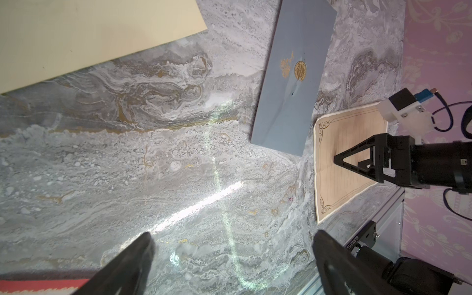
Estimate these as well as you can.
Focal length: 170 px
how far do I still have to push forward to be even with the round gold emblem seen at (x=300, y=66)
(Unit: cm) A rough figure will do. Approx. 20 centimeters.
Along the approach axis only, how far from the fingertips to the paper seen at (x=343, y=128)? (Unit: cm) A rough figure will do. Approx. 23 centimeters.
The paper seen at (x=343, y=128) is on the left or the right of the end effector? Right.
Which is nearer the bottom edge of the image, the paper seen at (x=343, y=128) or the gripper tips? The gripper tips.
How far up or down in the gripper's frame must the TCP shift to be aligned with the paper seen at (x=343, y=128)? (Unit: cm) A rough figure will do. 3 centimeters down.
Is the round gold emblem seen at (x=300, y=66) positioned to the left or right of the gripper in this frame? Right.
